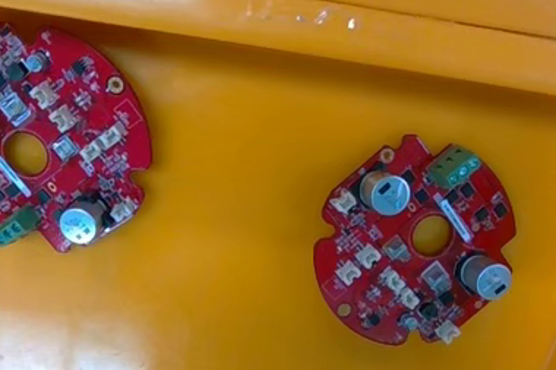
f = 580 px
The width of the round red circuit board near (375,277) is 3.6 in.
